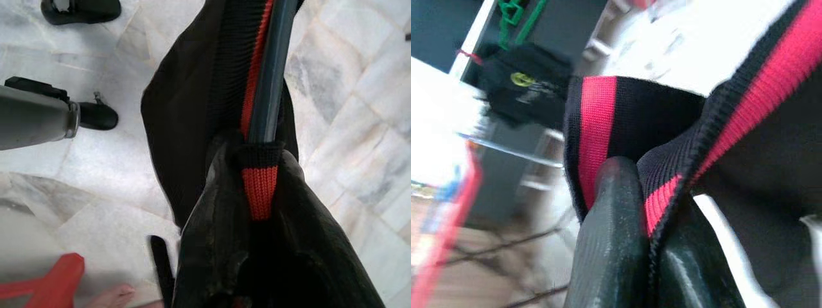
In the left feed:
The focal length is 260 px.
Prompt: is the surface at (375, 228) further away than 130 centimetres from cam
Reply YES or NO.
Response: NO

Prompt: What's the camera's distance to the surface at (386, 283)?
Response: The camera is separated from the surface at (386, 283) by 90.8 centimetres.

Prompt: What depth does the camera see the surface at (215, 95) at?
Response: The surface at (215, 95) appears at a camera distance of 9.1 centimetres.

